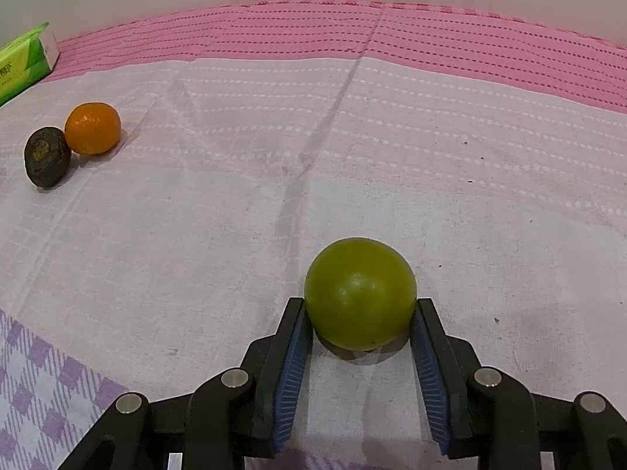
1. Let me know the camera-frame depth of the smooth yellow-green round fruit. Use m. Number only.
0.103
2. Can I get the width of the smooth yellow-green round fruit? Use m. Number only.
0.035
